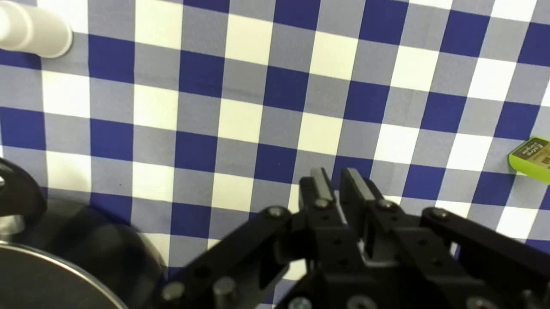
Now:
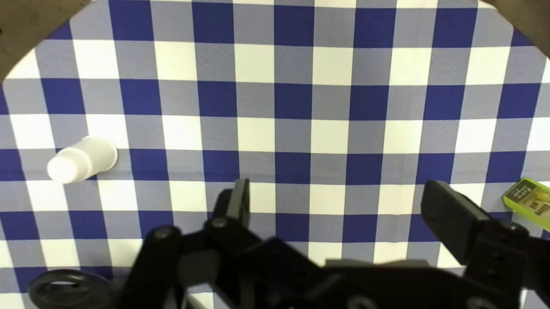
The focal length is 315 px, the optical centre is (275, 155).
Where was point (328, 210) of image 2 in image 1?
[319, 148]
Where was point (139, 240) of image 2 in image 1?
[87, 158]
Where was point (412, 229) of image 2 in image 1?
[408, 183]
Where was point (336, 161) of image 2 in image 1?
[337, 88]
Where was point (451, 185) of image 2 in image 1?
[457, 135]
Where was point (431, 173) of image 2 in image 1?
[439, 116]
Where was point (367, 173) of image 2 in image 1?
[369, 108]
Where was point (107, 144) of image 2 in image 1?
[59, 21]
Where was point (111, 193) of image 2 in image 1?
[57, 90]
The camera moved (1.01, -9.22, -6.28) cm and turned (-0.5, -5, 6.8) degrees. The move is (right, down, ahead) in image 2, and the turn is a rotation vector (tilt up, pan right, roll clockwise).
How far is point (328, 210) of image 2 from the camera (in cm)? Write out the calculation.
Same point in image 1: (319, 148)
Lens distortion: small
Without the rotation = (319, 148) rotated by (0.5, 5, -6.8) degrees = (346, 138)
Shift in y = 138 - 210 = -72 px
Pixels from centre = 138 - 155 = -17 px
Depth = (focal length * move down - pixels from centre * move ahead) / shift = (315 * (-9.22) - (-17) * (-6.28)) / (-72) = (-2904.3 - 106.76) / (-72) = -3011.06 / (-72) = 41.8 cm
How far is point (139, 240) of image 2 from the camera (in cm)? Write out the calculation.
Same point in image 1: (87, 158)
Lens distortion: small
Without the rotation = (87, 158) rotated by (0.5, 5, -6.8) degrees = (124, 175)
Shift in y = 175 - 240 = -65 px
Pixels from centre = 175 - 155 = 20 px
Depth = (focal length * move down - pixels from centre * move ahead) / shift = (315 * (-9.22) - 20 * (-6.28)) / (-65) = (-2904.3 - (-125.6)) / (-65) = -2778.7 / (-65) = 42.7 cm
